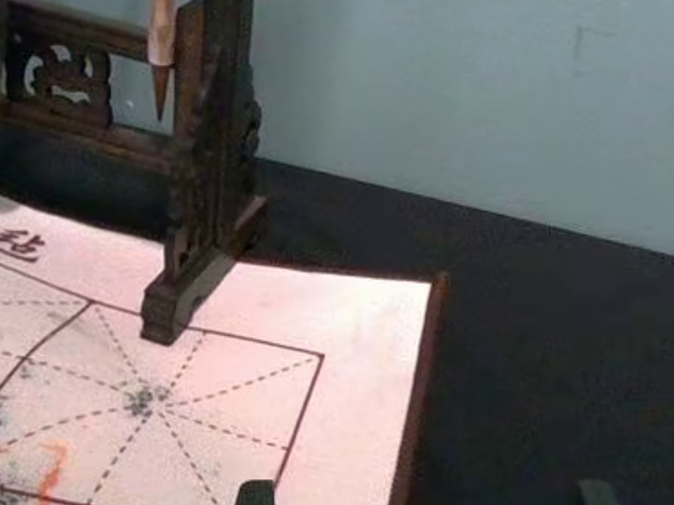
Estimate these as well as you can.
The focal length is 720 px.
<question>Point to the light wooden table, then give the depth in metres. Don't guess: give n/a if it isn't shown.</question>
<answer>n/a</answer>
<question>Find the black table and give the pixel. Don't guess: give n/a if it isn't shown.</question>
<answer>column 633, row 367</answer>
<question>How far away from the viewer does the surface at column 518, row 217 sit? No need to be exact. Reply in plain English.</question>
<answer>Seen from the camera, the surface at column 518, row 217 lies at a depth of 0.41m.</answer>
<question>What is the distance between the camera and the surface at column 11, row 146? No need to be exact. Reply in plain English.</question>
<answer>As far as I can tell, the surface at column 11, row 146 is 0.41m from the camera.</answer>
